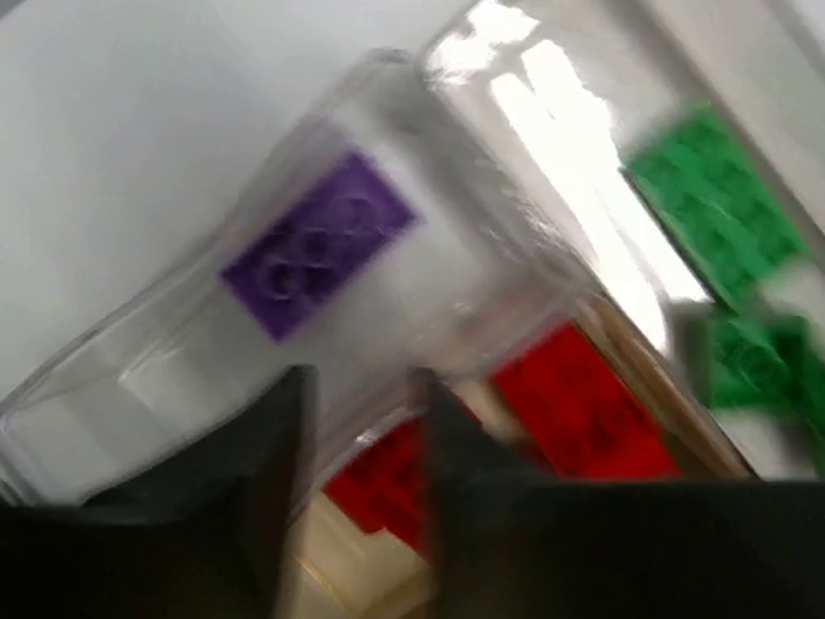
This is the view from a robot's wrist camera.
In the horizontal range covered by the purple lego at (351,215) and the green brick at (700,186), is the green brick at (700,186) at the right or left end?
right
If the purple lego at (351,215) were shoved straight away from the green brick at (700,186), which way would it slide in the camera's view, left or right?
left
